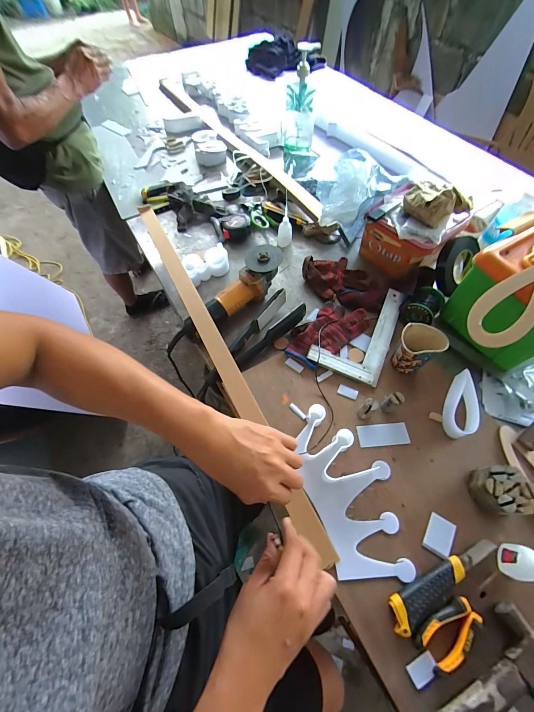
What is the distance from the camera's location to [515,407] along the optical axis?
22.52 inches

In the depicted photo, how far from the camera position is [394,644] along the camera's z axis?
40.1 cm

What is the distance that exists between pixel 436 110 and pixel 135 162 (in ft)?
5.84

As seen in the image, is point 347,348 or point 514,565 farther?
point 347,348

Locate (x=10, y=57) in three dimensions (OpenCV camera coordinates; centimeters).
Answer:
(-60.1, -69.9, 67.5)

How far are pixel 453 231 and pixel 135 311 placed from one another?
1.45m

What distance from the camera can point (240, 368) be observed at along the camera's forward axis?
23.60 inches

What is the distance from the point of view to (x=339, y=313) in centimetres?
70.2

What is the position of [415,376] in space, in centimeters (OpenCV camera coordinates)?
(30.8, 4.2, 59.8)

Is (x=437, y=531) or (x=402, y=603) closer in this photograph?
(x=402, y=603)

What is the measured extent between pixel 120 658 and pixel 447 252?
863mm

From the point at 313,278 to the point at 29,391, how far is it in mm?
938

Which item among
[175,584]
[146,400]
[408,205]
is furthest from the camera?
[408,205]

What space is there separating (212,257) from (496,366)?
2.258 feet

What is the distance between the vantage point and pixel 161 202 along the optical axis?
877mm

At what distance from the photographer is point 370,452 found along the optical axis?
0.53m

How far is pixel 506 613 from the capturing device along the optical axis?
39.5cm

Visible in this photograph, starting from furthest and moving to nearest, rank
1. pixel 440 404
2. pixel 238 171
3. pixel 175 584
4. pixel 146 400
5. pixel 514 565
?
pixel 238 171 > pixel 440 404 > pixel 514 565 > pixel 175 584 > pixel 146 400

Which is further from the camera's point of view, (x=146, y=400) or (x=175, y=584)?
(x=175, y=584)

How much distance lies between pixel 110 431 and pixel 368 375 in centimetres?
116.4

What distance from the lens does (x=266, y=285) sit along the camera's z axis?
0.69 meters

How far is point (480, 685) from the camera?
1.203 ft

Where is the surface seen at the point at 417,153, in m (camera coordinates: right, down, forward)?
(0.674, -0.906, 1.292)
